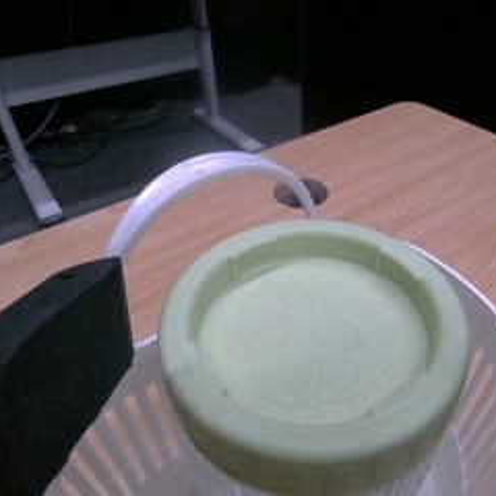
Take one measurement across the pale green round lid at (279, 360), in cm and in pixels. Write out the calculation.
Actual size ~ 7.2 cm
Edge pixels: (165, 377), (468, 334)
Size in the image = sqrt((468 - 165)**2 + (377 - 334)**2) = 306 px
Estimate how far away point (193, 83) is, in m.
2.13
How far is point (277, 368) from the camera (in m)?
0.11
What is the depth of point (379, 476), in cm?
9.3
